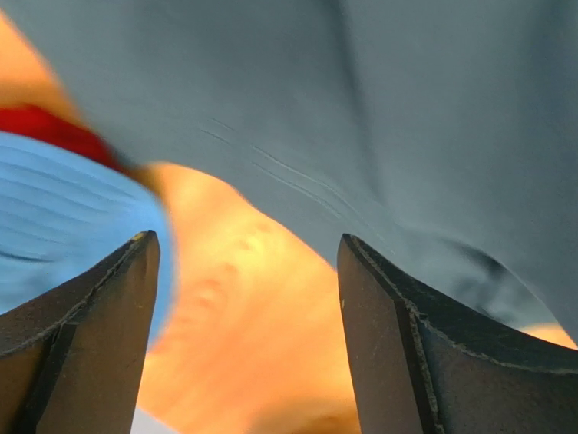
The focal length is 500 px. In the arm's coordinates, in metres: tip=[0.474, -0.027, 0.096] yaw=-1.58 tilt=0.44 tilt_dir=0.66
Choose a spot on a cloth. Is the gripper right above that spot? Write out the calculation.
Cloth: pixel (440, 73)
Going straight down, the gripper lands at: (304, 136)
Gap right in the picture ≈ 0.051 m
Gap up in the picture ≈ 0.034 m
Picture right, in the arm's axes = (cos(yaw), sin(yaw)) = (cos(-1.58), sin(-1.58)) = (-0.009, -1.000)
Picture up, in the arm's axes = (-sin(yaw), cos(yaw)) = (1.000, -0.009)
Move = gap right * picture right + gap up * picture up = 0.051 * (-0.009, -1.000) + 0.034 * (1.000, -0.009) = (0.034, -0.051) m
Target = tip + move = (0.474, -0.027) + (0.034, -0.051) = (0.508, -0.078) m
Distance to move = sqrt(0.034^2 + (-0.051)^2) = 0.061 m
Lined up (within 0.02 m)? 0.061 >= 0.02, so no
